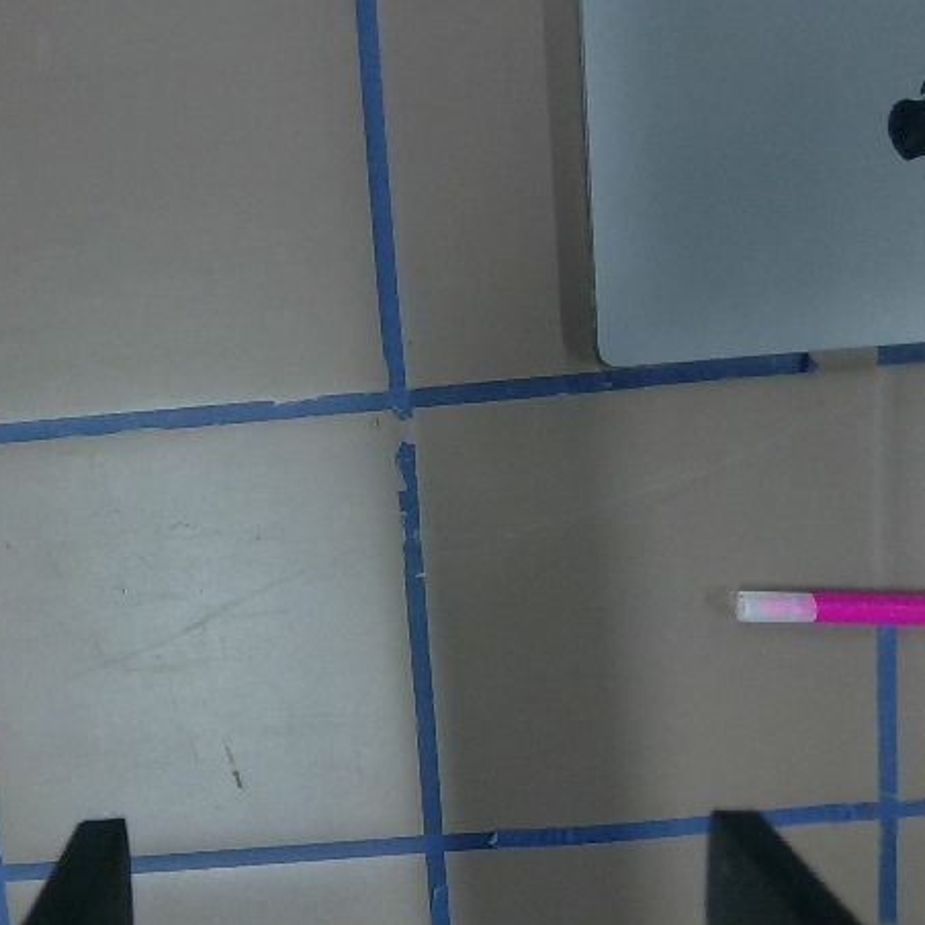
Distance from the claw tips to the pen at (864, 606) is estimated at 40.8 centimeters.
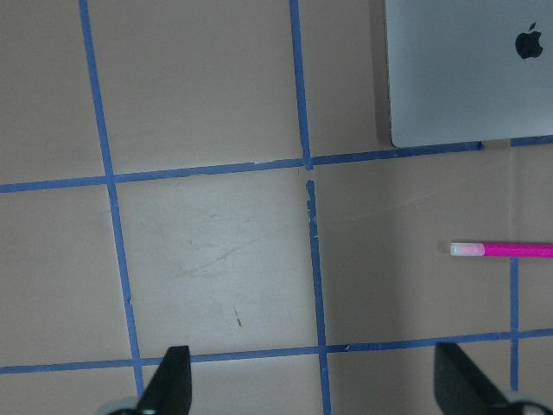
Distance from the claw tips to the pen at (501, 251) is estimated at 40.9 centimeters.
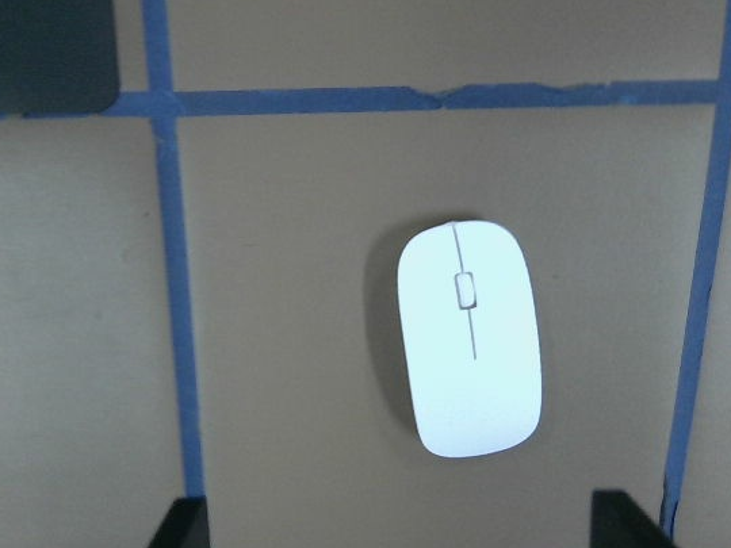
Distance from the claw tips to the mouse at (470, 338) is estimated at 13.1 centimeters.
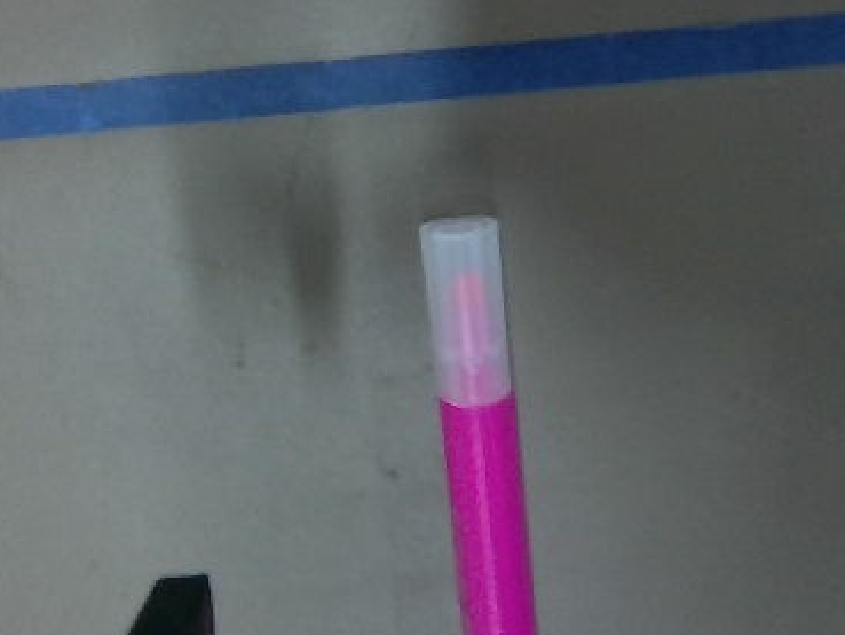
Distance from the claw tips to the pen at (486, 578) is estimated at 6.3 centimeters.
